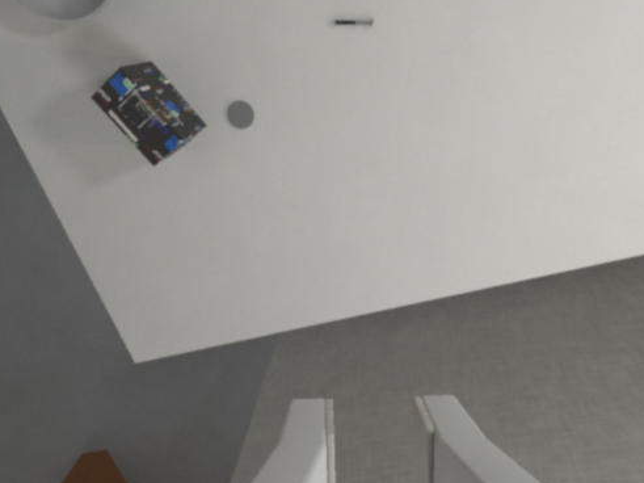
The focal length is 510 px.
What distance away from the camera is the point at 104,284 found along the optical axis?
20.85 inches

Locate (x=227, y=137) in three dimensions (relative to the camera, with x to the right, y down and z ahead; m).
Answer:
(-0.084, -0.093, 0.454)

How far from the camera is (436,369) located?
0.817 metres

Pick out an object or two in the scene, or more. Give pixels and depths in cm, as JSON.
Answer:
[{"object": "bolt", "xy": [354, 22], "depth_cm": 40.2}, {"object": "box", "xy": [148, 110], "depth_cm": 39.3}, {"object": "coin", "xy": [240, 114], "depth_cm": 44.2}]

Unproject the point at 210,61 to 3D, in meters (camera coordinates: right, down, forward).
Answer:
(-0.094, -0.152, 0.429)

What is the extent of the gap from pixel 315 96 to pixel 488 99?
14.3 centimetres

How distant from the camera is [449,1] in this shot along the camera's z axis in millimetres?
392

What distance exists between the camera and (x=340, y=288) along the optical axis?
0.502 metres

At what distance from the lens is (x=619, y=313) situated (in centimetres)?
80.4

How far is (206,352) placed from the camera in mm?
1338

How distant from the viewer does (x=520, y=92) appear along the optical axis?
41.3 cm

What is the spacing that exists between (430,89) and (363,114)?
5.8 centimetres

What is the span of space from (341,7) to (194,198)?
21.3 cm

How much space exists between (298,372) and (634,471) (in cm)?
53.1

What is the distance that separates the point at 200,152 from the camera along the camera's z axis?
1.517 ft
